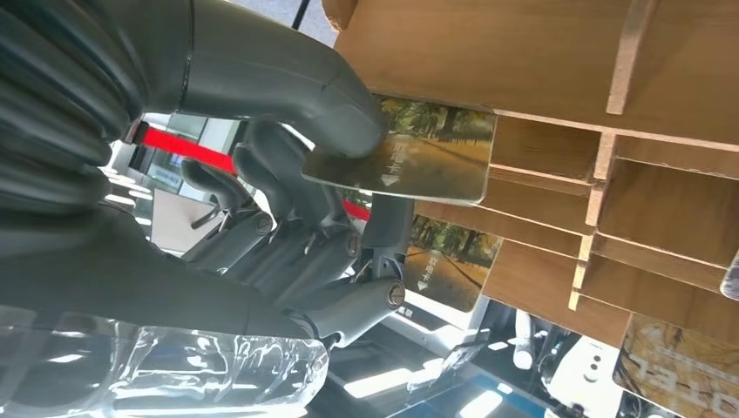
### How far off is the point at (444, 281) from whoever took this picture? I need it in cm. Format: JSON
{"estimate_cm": 17.3}

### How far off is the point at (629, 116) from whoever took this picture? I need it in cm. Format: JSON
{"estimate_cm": 9.2}

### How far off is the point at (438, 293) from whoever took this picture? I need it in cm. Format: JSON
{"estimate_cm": 17.2}

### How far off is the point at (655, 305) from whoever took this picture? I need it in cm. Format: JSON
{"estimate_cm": 15.3}

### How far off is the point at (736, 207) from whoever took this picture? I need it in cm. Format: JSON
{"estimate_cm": 11.7}

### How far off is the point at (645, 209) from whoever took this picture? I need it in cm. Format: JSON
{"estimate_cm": 12.7}

